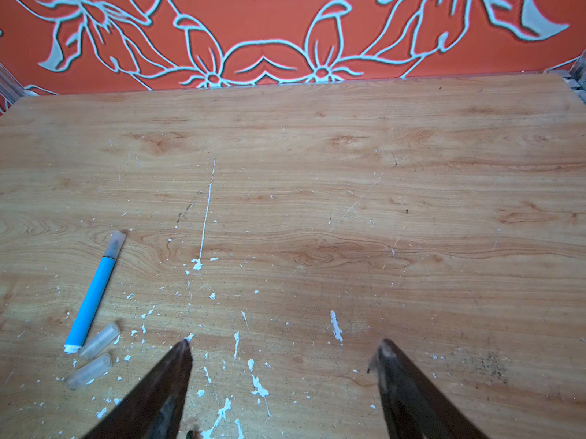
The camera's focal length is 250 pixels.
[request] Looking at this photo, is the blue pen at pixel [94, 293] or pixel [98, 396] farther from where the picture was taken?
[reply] The blue pen at pixel [94, 293], by depth.
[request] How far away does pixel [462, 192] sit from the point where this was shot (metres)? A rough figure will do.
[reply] 0.33 metres from the camera.
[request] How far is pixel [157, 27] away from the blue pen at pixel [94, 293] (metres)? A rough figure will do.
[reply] Just about 0.46 metres.
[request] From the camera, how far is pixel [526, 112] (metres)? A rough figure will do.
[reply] Roughly 0.39 metres.
